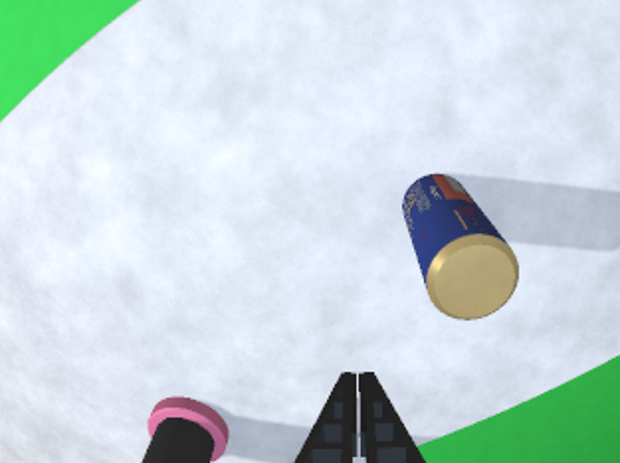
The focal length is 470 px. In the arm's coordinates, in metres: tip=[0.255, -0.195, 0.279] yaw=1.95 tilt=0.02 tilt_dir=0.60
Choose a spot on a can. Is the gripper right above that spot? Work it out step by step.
Can: pixel (458, 250)
Going straight down, the gripper lands at: (352, 176)
Error right in the image ≈ 0.053 m
Error up in the image ≈ -0.004 m
Image right, in the arm's axes = (cos(yaw), sin(yaw)) = (cos(1.95), sin(1.95)) = (-0.370, 0.929)
Image up, in the arm's axes = (-sin(yaw), cos(yaw)) = (-0.929, -0.370)
Move = error right · image right + error up · image up = 0.053 · (-0.370, 0.929) + (-0.004) · (-0.929, -0.370) = (-0.016, 0.051) m
New position = tip + move = (0.255, -0.195) + (-0.016, 0.051) = (0.239, -0.144) m
Length of the move = √((-0.016)² + 0.051²) = 0.053 m
Lined up (within 0.02 m)? 0.053 ≥ 0.02, so no
